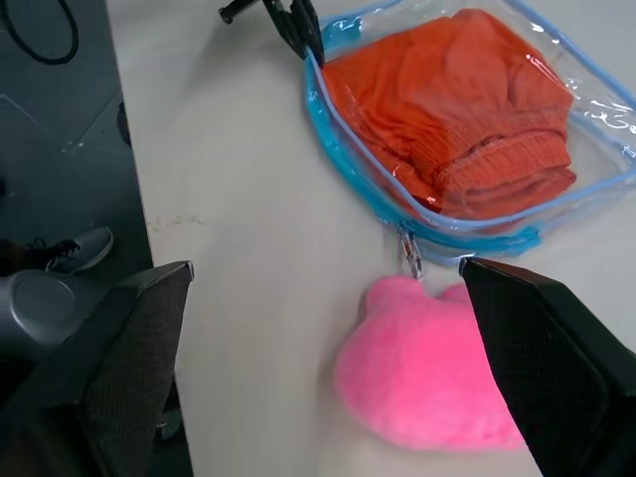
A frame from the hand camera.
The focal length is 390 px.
**Question:** What is the true 3D distance from the point at (x=336, y=283) to the point at (x=376, y=158)? Roughly is fine.
**Answer:** 8 cm

**Question:** In this image, is the point at (x=336, y=283) over 46 cm away from the camera? (Y/N)
**Answer:** N.

**Question:** Could you check if the point at (x=465, y=191) is closer to the camera than 10 cm? (Y/N)
**Answer:** N.

**Question:** Less than 10 cm from the camera: is that where the point at (x=325, y=446) is? (Y/N)
**Answer:** N.

**Question:** Tell me the distance between the point at (x=465, y=446) and the point at (x=325, y=446). Roughly is fine.
**Answer:** approx 7 cm

**Question:** I'd like the distance from the camera to the point at (x=465, y=446). Roughly is fine.
**Answer:** Around 16 cm.

**Question:** Not the pixel distance, the real one: how far is the point at (x=553, y=421) from the point at (x=465, y=191)? Roughly is fine.
**Answer:** About 19 cm apart.

**Question:** the point at (x=53, y=319) or the point at (x=553, y=421) nearer to camera
**Answer:** The point at (x=553, y=421), by the look of it.

